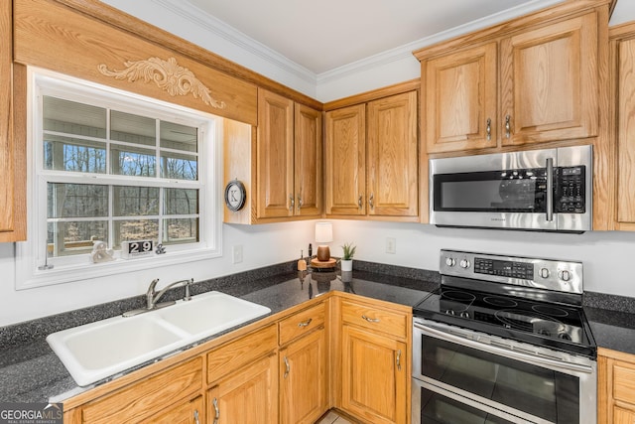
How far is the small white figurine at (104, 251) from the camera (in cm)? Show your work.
Endpoints: (91, 252), (114, 252)
Physical span: about 11.7 cm
Span in pixels = 114 - 91 = 23 px
Focal length: about 310 px
Depth = focal length * physical span / span in pixels = 310 * 11.7 / 23 = 157.7 cm
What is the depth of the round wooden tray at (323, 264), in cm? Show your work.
Endpoints: (310, 263), (336, 263)
Physical span: about 22.5 cm
Span in pixels = 336 - 310 = 26 px
Depth = focal length * physical span / span in pixels = 310 * 22.5 / 26 = 268.3 cm
